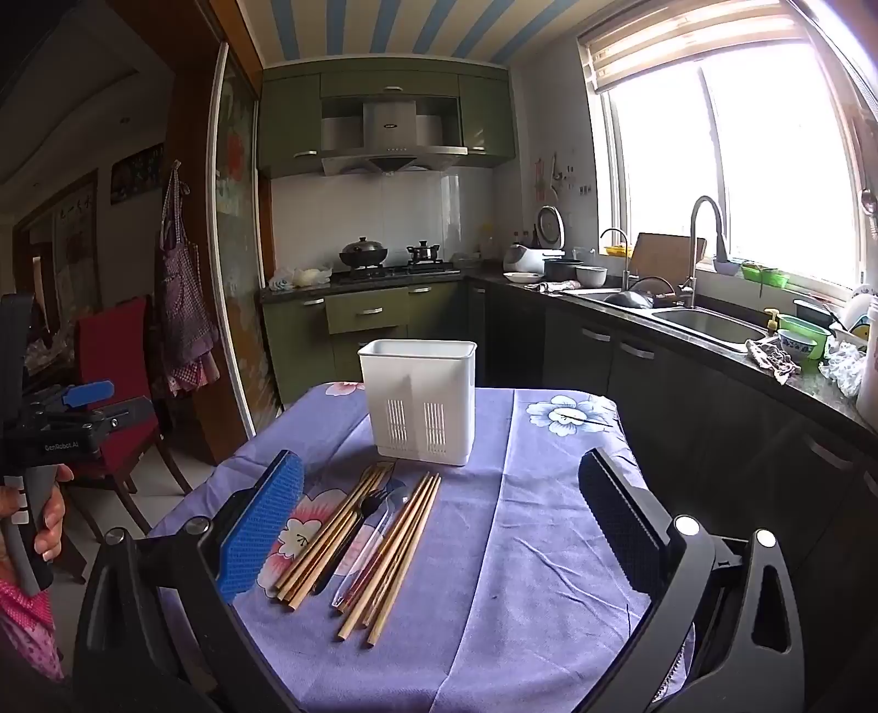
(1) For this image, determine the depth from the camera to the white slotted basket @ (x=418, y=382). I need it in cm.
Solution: ~41.0 cm
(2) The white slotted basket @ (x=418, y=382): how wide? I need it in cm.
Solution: ~14.1 cm
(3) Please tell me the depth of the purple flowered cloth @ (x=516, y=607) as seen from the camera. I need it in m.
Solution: ~0.235 m
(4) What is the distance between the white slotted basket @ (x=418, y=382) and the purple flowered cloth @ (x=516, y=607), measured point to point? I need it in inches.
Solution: ~10.9 in
